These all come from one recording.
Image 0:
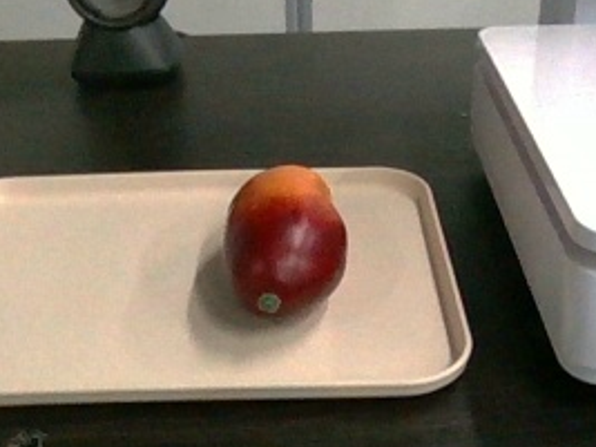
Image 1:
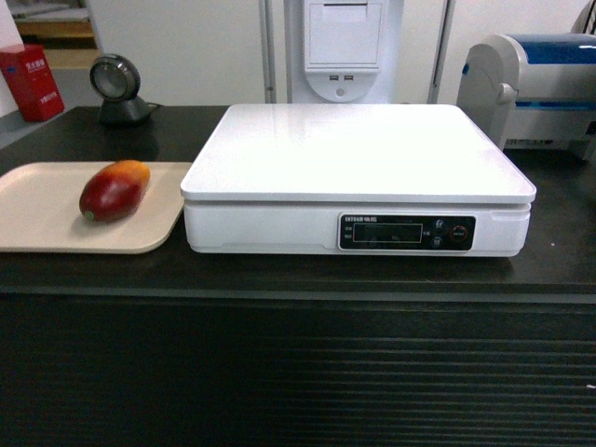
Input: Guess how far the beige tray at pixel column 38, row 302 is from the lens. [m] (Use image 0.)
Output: 0.486 m
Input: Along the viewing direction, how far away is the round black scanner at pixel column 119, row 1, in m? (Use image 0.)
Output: 0.757 m
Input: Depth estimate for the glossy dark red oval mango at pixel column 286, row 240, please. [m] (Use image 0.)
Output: 0.441 m
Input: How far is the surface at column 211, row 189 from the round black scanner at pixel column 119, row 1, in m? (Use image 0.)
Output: 0.250 m
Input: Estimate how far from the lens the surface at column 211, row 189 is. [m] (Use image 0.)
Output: 0.592 m
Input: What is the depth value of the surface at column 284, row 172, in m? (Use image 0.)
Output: 0.492 m
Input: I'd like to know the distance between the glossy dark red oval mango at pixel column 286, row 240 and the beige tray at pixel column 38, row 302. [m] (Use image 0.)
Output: 0.146 m
